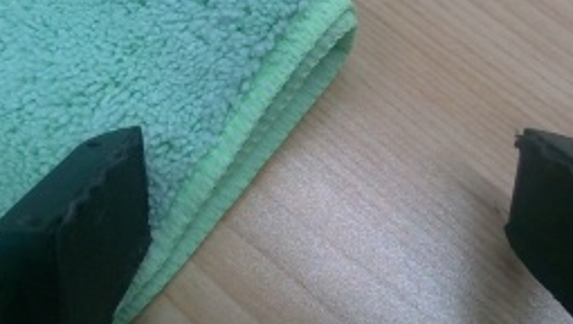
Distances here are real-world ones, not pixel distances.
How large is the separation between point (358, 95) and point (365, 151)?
0.60 inches

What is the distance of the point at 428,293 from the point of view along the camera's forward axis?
0.333 ft

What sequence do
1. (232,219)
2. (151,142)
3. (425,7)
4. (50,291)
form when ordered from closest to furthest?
1. (50,291)
2. (151,142)
3. (232,219)
4. (425,7)

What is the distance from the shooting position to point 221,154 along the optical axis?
8.7cm

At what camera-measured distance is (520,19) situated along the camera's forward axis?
12.8cm

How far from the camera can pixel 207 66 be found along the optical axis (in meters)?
0.089

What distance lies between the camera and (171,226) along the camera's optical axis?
8.7 cm

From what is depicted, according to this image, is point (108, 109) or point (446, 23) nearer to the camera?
point (108, 109)

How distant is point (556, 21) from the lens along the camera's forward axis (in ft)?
0.418

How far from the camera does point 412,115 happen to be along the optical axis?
0.386 ft

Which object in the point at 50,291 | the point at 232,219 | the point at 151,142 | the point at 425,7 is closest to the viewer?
the point at 50,291

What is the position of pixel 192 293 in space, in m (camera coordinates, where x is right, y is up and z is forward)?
(-0.020, -0.027, 0.103)

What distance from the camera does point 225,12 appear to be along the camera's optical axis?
9.0 cm

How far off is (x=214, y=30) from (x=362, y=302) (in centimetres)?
6.1

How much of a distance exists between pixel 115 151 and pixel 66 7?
4.1cm

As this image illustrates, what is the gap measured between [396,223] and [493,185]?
0.079 feet

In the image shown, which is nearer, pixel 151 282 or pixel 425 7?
pixel 151 282

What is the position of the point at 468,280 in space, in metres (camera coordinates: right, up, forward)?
(0.038, -0.024, 0.102)

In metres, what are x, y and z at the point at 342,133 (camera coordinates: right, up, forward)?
(0.013, 0.007, 0.116)

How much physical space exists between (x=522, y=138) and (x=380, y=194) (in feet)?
0.111

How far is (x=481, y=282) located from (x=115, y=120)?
3.14 inches

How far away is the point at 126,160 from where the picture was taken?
7.8 cm
